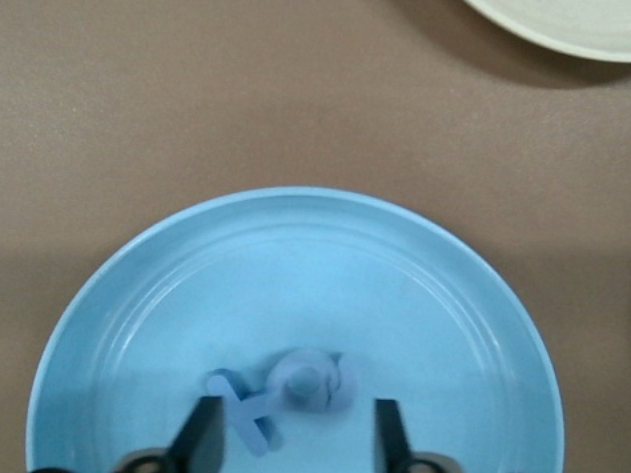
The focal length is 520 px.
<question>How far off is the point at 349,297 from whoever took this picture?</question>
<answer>7.9 inches</answer>
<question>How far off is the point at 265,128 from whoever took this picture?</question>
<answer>8.0 inches</answer>
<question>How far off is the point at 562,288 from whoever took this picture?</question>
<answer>8.1 inches</answer>
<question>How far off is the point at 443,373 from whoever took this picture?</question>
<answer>8.0 inches</answer>
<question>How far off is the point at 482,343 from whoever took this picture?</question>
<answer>7.8 inches</answer>
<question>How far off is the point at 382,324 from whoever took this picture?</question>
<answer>8.0 inches</answer>
